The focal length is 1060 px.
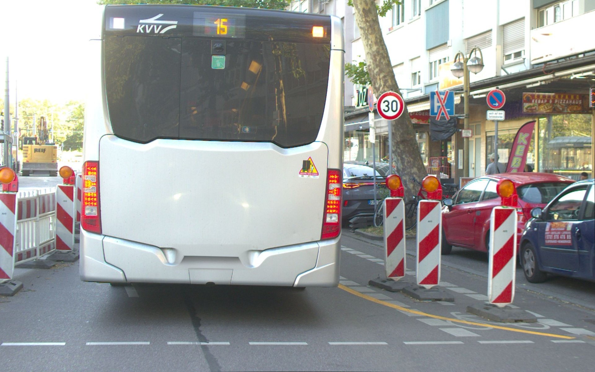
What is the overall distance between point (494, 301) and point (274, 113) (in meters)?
4.45

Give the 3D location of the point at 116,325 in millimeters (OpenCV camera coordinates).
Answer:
(-1706, 1357, 10123)

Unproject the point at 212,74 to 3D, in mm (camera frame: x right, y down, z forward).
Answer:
(-767, -982, 9776)

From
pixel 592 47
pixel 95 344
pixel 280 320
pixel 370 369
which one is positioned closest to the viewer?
pixel 370 369

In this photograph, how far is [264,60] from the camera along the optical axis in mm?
9792

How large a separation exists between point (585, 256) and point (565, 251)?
0.49 metres

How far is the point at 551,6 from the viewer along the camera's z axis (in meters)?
28.8

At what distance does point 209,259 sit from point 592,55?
14790 mm

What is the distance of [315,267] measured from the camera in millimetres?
9871

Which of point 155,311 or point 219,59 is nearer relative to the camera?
point 219,59

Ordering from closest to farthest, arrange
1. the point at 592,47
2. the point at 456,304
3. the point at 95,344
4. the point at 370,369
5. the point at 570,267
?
the point at 370,369 < the point at 95,344 < the point at 456,304 < the point at 570,267 < the point at 592,47

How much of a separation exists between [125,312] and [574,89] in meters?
17.4

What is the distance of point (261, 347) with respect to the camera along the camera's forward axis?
9.20 m

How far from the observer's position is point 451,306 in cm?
1219

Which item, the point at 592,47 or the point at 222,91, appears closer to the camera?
the point at 222,91

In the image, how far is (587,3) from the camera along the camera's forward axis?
26418mm

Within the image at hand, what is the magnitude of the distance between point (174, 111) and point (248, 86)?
2.36ft

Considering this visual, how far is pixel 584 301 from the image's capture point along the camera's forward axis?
12995 millimetres

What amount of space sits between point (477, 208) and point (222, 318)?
7629 mm

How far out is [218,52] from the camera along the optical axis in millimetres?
9698

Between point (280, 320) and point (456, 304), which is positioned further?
point (456, 304)

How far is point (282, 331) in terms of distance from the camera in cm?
1004

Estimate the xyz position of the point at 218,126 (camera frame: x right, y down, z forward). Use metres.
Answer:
(-0.71, -0.51, 9.77)
